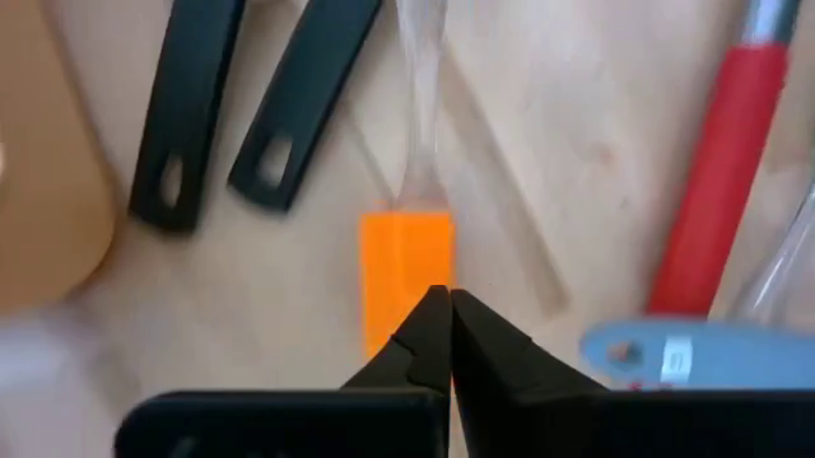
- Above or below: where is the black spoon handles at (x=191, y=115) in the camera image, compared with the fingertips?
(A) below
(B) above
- (B) above
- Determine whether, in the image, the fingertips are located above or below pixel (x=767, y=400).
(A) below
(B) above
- (B) above
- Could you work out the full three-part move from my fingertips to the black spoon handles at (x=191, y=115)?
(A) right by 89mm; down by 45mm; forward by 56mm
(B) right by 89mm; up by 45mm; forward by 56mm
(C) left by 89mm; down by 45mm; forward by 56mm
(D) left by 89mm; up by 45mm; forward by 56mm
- (D) left by 89mm; up by 45mm; forward by 56mm
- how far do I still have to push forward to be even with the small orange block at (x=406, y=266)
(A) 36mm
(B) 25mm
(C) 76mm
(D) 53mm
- (B) 25mm
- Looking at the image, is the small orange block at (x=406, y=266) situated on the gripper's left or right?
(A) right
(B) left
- (B) left
